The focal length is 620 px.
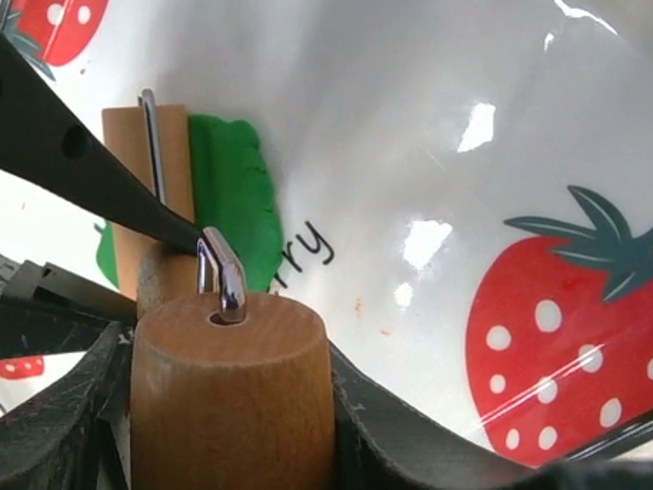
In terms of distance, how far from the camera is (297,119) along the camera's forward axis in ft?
0.69

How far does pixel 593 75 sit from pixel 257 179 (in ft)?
0.36

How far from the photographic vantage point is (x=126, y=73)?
9.43 inches

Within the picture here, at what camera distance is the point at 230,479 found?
0.281ft

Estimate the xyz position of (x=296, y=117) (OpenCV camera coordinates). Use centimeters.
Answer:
(-1.1, -4.3, 21.1)

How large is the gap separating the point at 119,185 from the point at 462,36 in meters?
0.10

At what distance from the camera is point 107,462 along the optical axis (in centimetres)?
8.2

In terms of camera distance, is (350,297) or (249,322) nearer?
(249,322)

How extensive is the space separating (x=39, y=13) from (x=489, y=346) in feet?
0.74

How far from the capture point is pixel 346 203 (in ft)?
0.69

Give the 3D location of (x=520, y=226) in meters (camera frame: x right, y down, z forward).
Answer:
(0.056, -0.005, 0.189)

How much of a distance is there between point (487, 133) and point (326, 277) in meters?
0.07

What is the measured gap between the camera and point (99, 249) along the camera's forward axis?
277 mm

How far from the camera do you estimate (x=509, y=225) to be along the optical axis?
190 mm

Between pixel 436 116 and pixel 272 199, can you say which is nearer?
pixel 436 116

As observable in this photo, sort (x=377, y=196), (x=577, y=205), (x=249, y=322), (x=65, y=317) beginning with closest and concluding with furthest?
(x=249, y=322)
(x=65, y=317)
(x=577, y=205)
(x=377, y=196)

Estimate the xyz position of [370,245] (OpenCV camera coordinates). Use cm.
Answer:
(1.4, 0.0, 21.2)

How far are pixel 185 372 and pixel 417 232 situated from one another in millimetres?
129

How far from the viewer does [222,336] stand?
9.4 centimetres

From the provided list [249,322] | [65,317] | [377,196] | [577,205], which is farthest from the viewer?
[377,196]

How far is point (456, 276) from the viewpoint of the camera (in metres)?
0.20

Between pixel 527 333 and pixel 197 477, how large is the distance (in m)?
0.14

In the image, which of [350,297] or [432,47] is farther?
[350,297]
